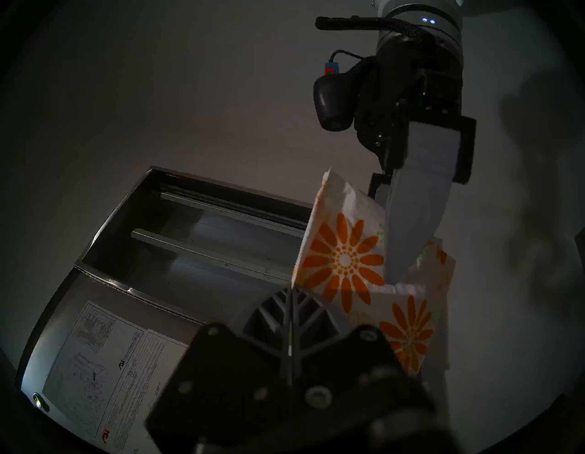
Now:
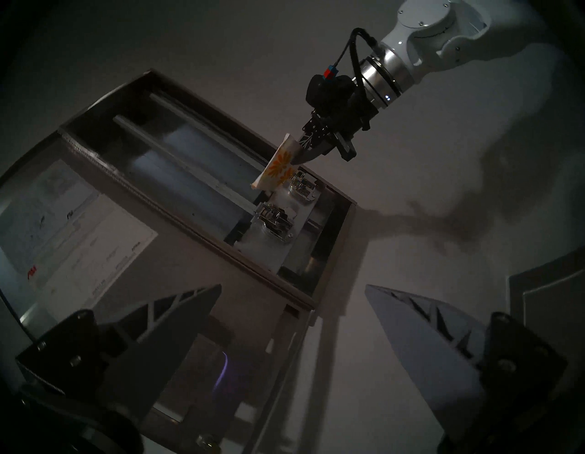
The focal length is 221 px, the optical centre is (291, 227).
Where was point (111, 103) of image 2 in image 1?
[122, 217]
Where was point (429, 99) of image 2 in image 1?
hidden
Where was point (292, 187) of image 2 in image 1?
hidden
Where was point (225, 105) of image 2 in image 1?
[239, 176]
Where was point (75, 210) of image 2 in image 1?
[125, 357]
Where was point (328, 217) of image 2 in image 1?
hidden
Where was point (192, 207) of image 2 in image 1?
[243, 300]
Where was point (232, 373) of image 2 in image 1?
out of view
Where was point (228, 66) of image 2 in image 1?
[226, 132]
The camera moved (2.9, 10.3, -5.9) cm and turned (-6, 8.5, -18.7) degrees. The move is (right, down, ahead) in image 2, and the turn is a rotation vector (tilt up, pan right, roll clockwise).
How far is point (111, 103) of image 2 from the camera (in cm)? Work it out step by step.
Same point in image 1: (122, 217)
Lens distortion: too large to triangulate
Depth ≈ 44.4 cm
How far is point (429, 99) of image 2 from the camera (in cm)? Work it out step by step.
Same point in image 1: hidden, so can't triangulate
Depth ≈ 57.9 cm
